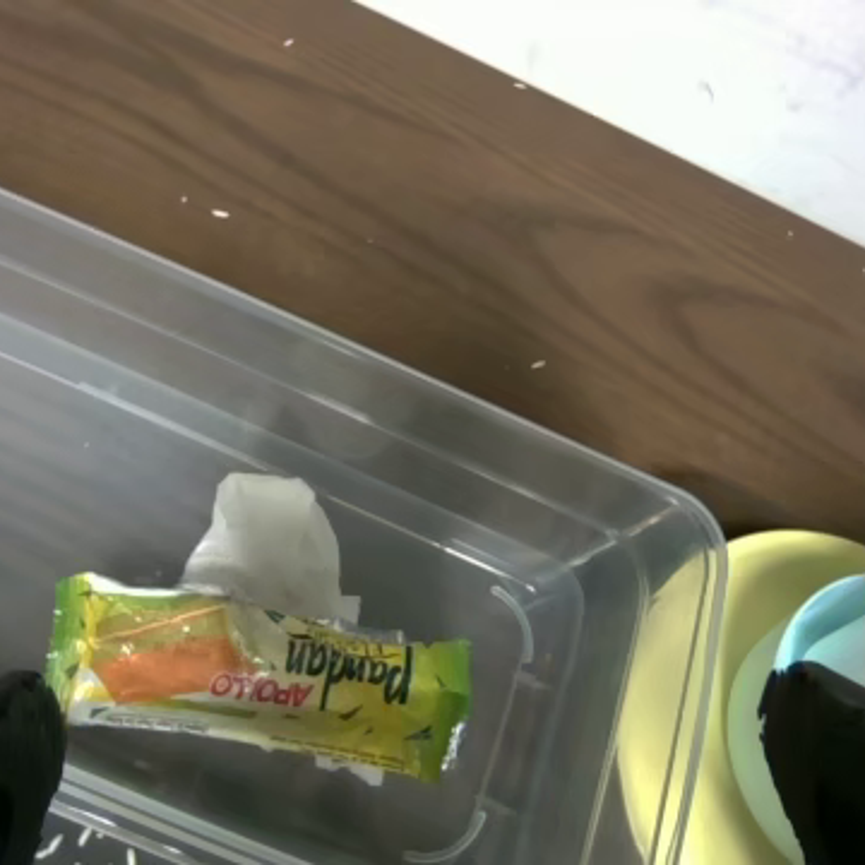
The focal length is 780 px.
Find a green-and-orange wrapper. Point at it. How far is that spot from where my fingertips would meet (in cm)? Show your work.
Where the fingertips would meet: pixel (399, 710), depth ~ 9.5 cm
Green-and-orange wrapper: pixel (186, 661), depth ~ 24.2 cm
Forward = object depth - fingertip depth = 24.2 - 9.5 = 14.7 cm
Right of the fingertips ~ -6.8 cm
Down from the fingertips ~ 3.7 cm
Straight-line distance = sqrt(forward**2 + right**2 + down**2) = sqrt(14.7**2 + (-6.8)**2 + 3.7**2) = 16.6 cm
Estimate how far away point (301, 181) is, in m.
0.38
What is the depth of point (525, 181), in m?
0.41
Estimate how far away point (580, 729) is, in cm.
26.3
